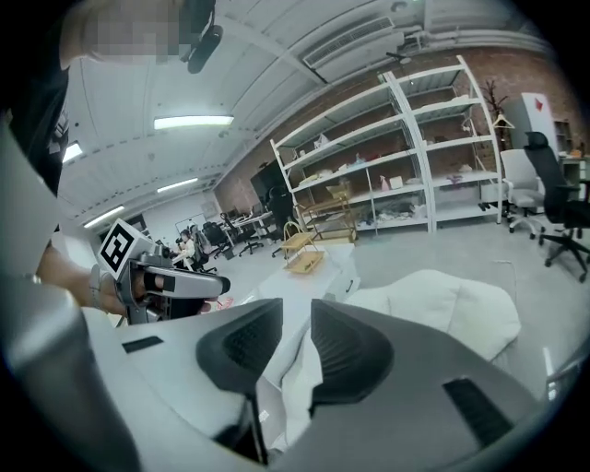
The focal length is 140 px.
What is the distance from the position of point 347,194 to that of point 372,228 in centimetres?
59.5

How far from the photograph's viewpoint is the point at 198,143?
8.016 feet

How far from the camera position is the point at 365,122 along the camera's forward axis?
5.639 ft

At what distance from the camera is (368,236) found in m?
1.953

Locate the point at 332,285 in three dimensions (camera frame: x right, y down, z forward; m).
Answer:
(0.198, 0.295, 0.741)

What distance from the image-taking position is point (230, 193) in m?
4.835

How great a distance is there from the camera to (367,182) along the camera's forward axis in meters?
2.147

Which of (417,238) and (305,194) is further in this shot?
(305,194)

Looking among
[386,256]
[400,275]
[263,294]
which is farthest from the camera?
[386,256]

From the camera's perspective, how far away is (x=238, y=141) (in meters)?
3.194

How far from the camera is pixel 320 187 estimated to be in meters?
2.680

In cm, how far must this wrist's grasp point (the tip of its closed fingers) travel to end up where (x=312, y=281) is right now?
73.5

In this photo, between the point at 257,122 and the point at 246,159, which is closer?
the point at 257,122

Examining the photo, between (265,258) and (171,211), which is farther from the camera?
(171,211)

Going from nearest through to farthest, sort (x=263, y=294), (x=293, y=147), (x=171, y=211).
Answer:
(x=263, y=294) < (x=293, y=147) < (x=171, y=211)

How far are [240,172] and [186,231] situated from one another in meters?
2.507

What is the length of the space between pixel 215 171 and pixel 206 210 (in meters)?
1.698

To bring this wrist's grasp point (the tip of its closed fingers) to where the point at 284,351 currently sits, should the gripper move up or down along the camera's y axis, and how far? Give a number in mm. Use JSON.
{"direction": "down", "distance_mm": 421}

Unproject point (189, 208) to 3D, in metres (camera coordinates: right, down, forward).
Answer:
(-4.101, -0.918, 4.502)

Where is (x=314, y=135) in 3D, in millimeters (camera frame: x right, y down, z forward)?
(331, -1802, 2272)

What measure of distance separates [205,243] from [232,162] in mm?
2829

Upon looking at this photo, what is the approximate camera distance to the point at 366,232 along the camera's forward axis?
2079 mm

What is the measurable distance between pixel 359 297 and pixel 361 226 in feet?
5.426

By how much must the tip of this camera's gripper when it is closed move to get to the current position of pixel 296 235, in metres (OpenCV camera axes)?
(0.003, -0.034, 0.886)

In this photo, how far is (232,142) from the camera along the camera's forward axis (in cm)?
313.1

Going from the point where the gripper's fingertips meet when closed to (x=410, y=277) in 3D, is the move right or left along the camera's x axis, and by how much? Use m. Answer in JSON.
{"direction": "right", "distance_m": 0.381}

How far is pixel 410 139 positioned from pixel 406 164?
1.236 feet
